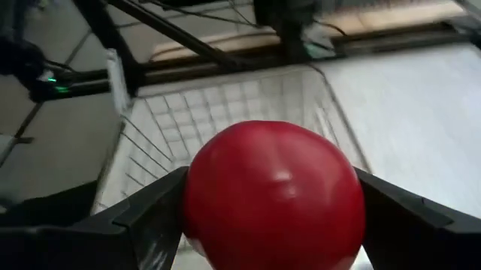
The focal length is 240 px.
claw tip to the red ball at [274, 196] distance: 1 in
